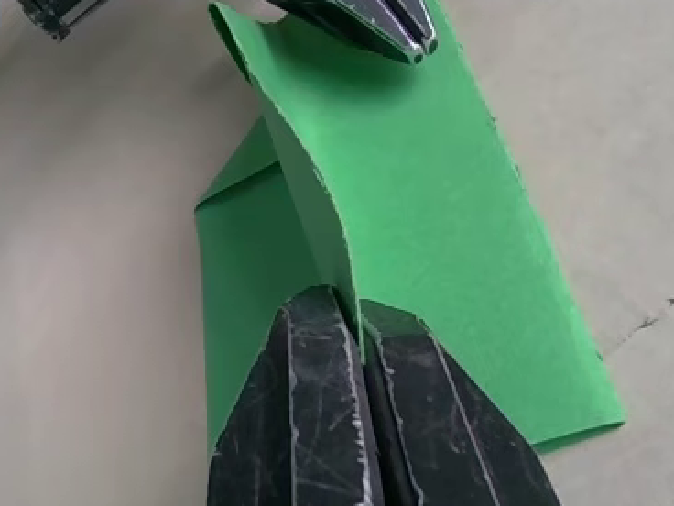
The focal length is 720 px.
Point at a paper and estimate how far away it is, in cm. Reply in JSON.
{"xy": [374, 186], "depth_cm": 14.0}
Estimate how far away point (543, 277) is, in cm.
12.2
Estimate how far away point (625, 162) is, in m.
0.127
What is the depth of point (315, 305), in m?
0.084
